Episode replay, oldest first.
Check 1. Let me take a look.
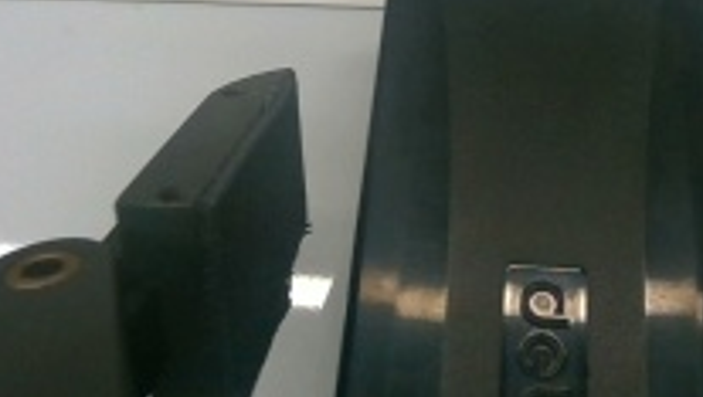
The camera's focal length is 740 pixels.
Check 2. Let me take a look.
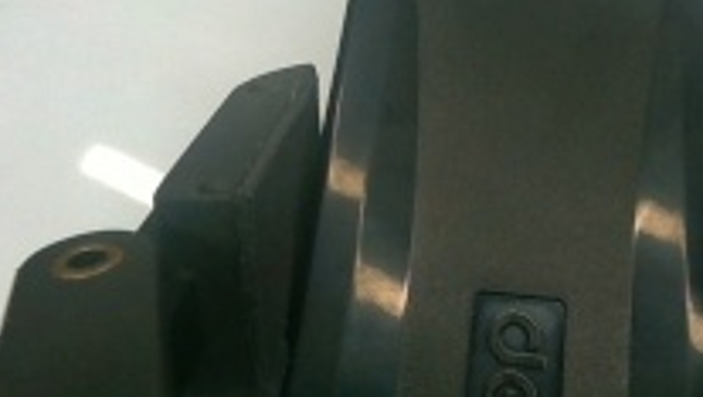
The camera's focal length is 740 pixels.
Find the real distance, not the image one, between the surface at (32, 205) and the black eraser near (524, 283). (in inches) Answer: It comes to 5.5 inches.
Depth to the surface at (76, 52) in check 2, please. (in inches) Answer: Approximately 7.8 inches.
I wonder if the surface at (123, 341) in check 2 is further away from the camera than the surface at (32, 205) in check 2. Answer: No.
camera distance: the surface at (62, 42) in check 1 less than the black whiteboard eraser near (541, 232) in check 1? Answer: No.
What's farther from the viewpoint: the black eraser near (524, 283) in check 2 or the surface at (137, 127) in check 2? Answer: The surface at (137, 127) in check 2, by depth.
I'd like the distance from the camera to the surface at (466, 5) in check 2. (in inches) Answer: The surface at (466, 5) in check 2 sits about 3.3 inches away.
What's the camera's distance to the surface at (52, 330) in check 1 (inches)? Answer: It's 2.5 inches away.
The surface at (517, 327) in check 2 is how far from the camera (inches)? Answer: Looks like 2.9 inches.
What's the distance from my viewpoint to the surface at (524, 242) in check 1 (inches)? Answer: I'd say 3.6 inches.
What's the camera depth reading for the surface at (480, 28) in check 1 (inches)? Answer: The camera is 3.7 inches from the surface at (480, 28) in check 1.
